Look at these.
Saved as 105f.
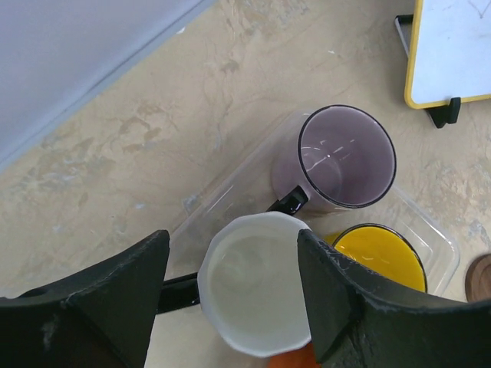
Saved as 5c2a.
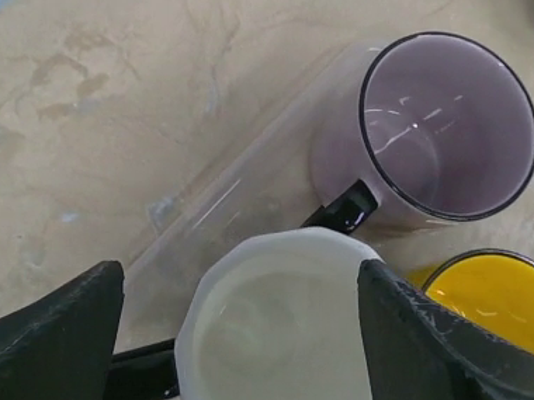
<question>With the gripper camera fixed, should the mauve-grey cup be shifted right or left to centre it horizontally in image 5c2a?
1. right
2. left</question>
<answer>2</answer>
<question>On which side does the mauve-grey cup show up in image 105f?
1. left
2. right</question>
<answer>2</answer>
